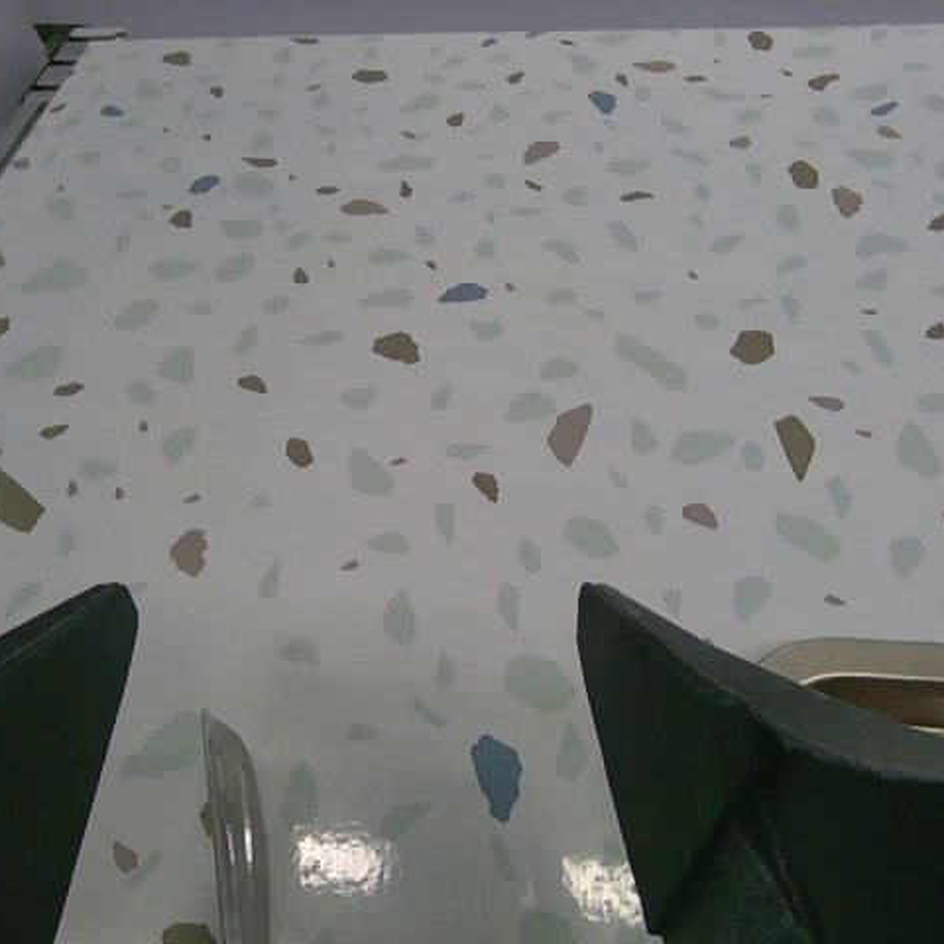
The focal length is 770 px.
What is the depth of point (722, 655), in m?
0.11
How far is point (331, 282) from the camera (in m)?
0.31
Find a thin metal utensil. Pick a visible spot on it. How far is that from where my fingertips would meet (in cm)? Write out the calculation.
Where the fingertips would meet: pixel (353, 605), depth: about 14.8 cm
Thin metal utensil: pixel (240, 860), depth: about 19.2 cm
Forward = object depth - fingertip depth = 19.2 - 14.8 = 4.4 cm
Right of the fingertips: about -3.1 cm
Down from the fingertips: about 7.2 cm
Straight-line distance = sqrt(forward^2 + right^2 + down^2) = sqrt(4.4^2 + (-3.1)^2 + 7.2^2) = 9.0 cm
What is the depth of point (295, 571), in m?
0.24
